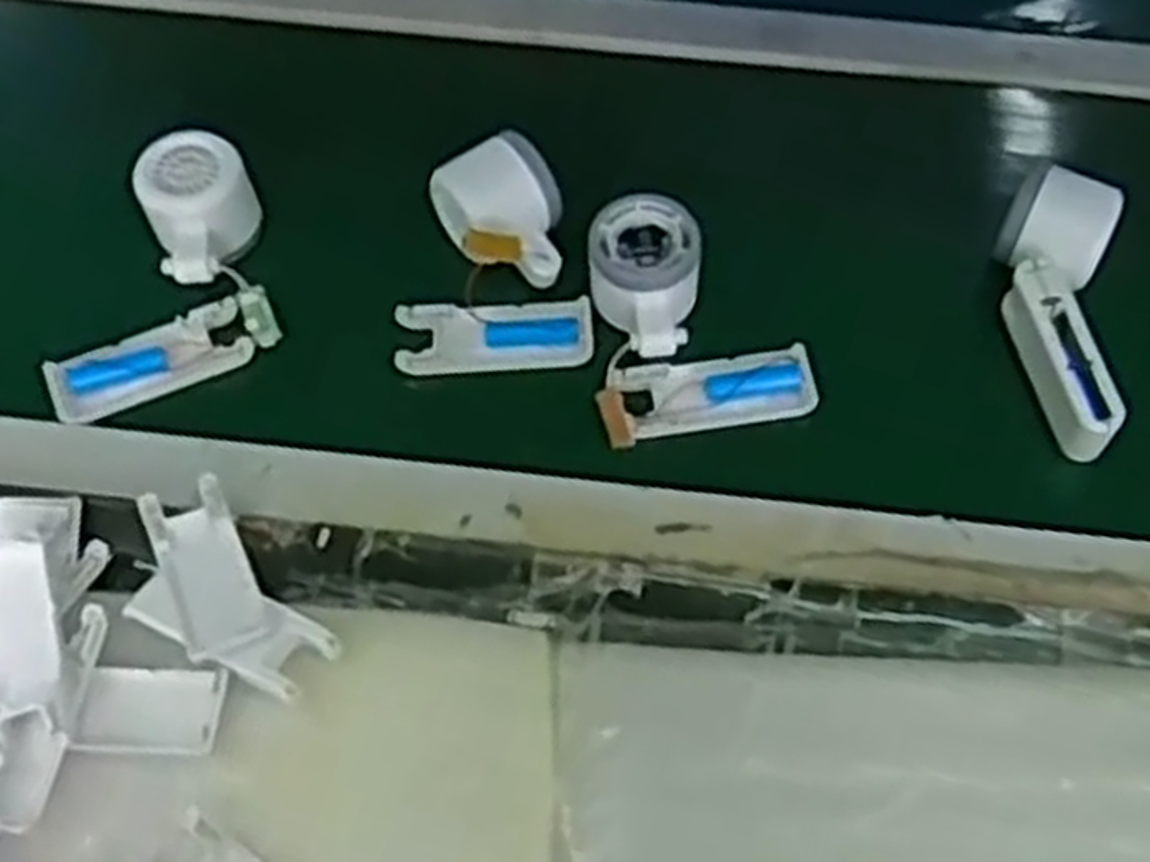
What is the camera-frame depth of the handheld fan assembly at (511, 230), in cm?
71.4
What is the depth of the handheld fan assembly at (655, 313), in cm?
69.5
